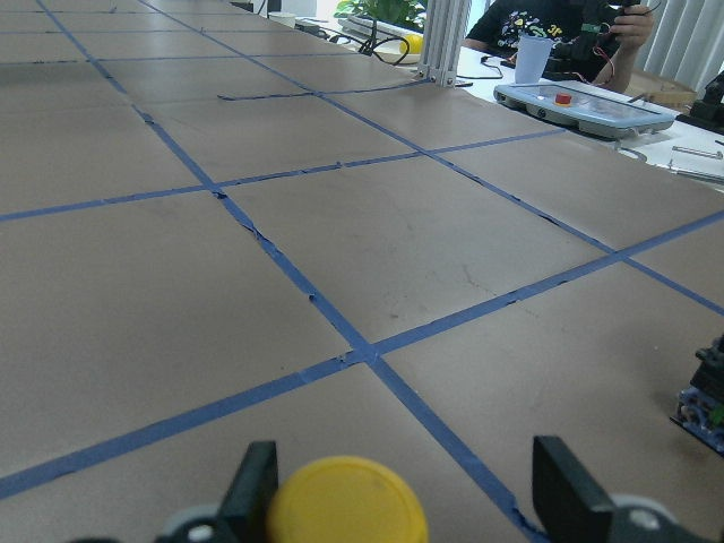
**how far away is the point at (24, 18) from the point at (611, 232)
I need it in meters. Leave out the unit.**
1.133

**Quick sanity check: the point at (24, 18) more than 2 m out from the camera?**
No.

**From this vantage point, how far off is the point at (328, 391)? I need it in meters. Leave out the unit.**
0.264

